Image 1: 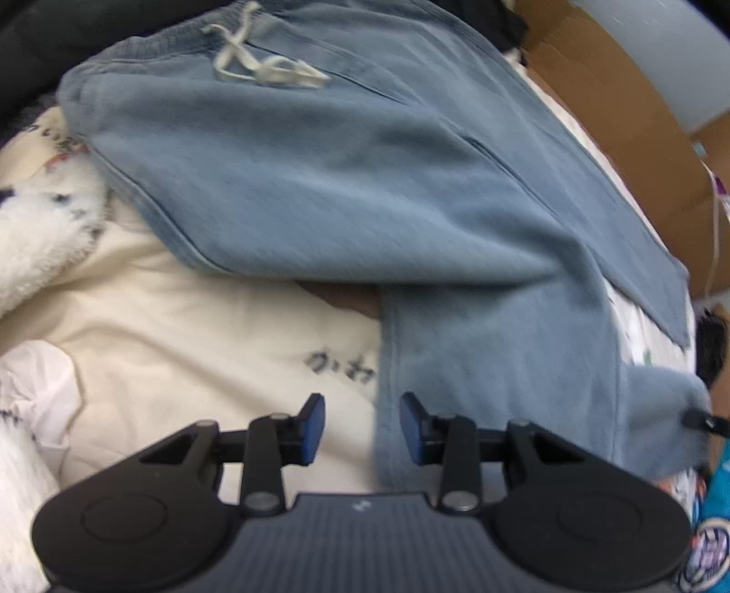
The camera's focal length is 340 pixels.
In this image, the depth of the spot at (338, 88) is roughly 26 cm.
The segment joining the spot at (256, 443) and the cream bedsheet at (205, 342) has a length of 17 cm.
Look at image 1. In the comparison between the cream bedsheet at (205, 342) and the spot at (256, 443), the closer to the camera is the spot at (256, 443).
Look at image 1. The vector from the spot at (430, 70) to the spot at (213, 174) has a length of 29 cm.
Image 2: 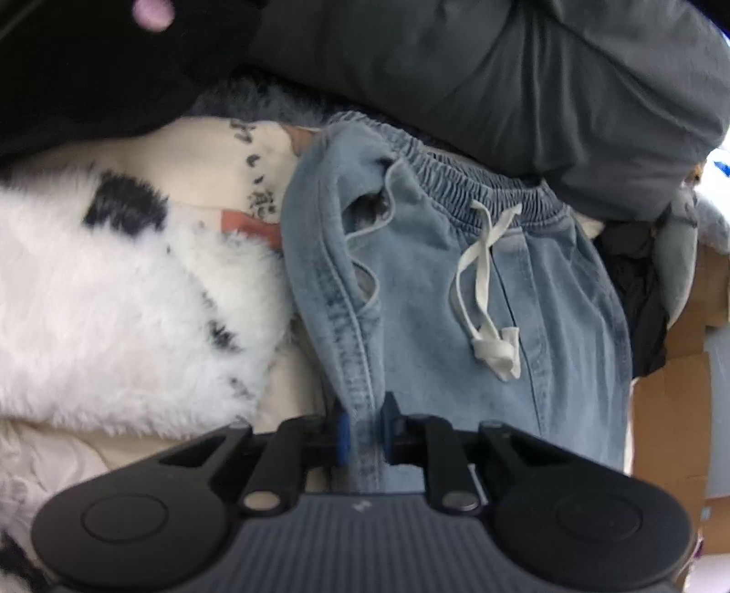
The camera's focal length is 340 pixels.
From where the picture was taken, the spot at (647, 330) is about 38 cm away.
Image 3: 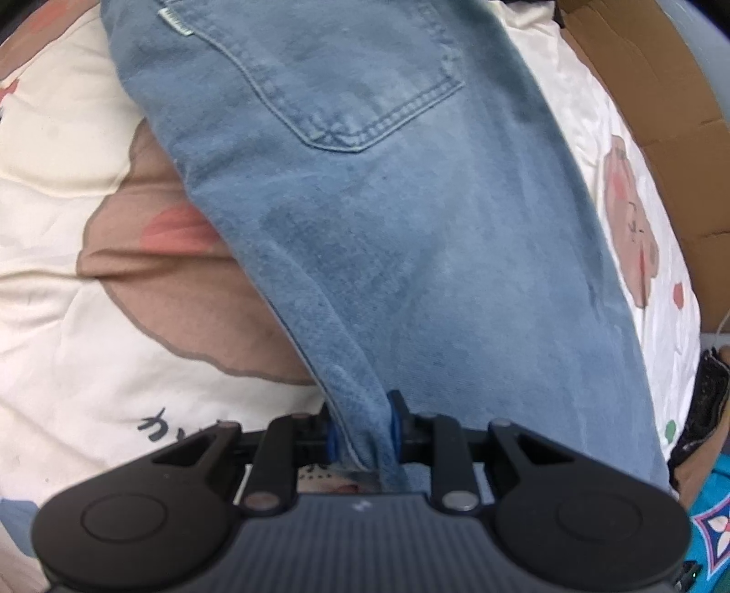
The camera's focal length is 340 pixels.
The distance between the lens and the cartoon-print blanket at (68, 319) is 12 cm.
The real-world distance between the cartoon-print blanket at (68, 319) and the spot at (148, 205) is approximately 7 cm.
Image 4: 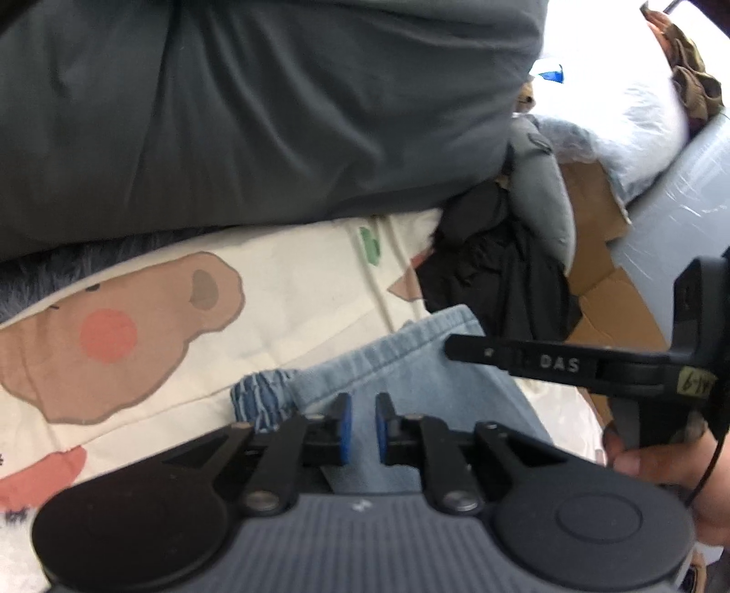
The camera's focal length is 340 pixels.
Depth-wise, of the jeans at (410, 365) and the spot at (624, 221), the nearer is the jeans at (410, 365).
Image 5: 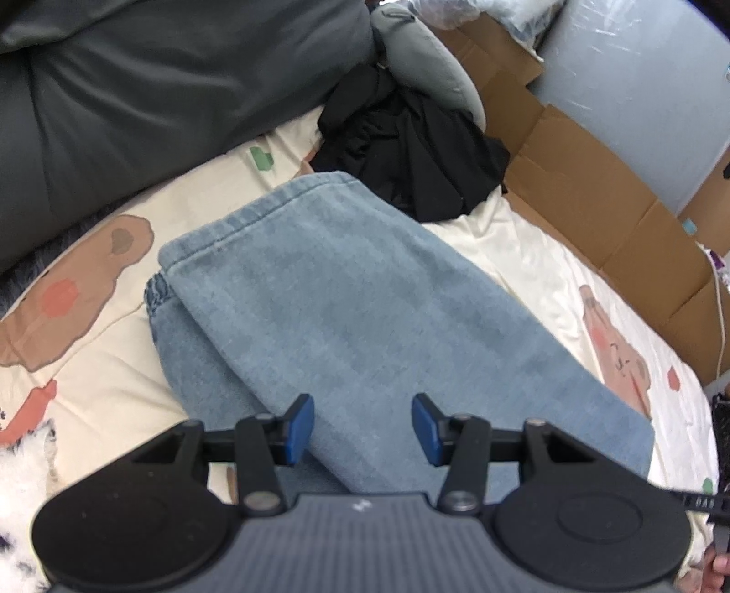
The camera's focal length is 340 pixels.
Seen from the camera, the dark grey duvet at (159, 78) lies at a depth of 21 cm.
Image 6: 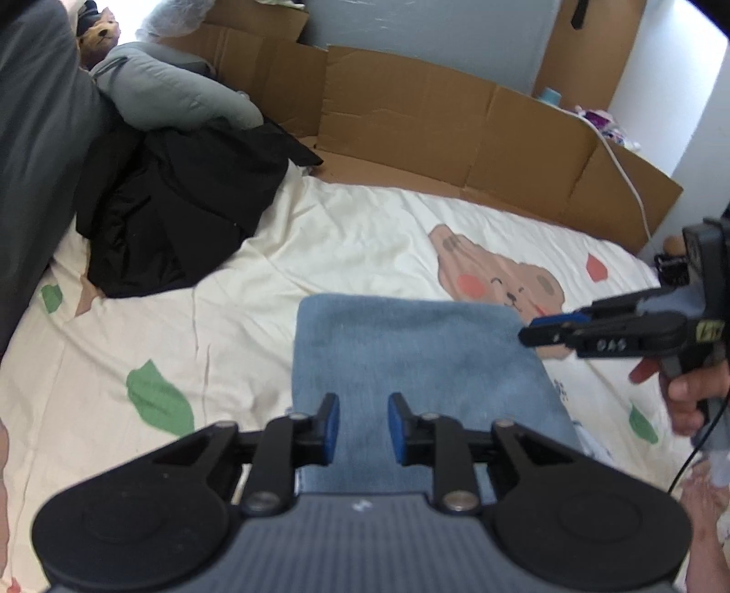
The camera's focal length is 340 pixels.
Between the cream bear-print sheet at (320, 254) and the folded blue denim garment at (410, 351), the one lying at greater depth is the cream bear-print sheet.
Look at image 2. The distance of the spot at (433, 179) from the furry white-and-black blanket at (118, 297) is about 21 cm.
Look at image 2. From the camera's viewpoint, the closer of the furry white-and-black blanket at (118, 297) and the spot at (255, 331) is the furry white-and-black blanket at (118, 297).
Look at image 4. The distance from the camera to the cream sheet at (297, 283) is 28 cm.
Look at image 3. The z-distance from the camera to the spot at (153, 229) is 14 cm.
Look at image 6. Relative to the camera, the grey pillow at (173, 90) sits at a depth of 29 cm.
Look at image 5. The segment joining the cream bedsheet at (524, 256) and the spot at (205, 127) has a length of 45 cm.
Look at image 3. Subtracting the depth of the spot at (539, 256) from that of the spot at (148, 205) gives -7 cm.
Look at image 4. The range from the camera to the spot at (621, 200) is 49 cm.
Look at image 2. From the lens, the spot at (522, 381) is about 28 cm away.
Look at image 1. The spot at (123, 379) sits 20 cm from the camera.
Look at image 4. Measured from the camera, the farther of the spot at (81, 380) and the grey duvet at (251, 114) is the grey duvet at (251, 114).
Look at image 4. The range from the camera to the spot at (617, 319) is 58 cm.
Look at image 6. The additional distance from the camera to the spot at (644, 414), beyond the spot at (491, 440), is 23 cm.
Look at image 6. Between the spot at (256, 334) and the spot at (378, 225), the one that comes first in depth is the spot at (256, 334).
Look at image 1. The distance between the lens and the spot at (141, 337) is 21 cm.
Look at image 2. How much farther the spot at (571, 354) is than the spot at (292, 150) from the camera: 14 cm.
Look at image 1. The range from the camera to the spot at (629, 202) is 43 cm.
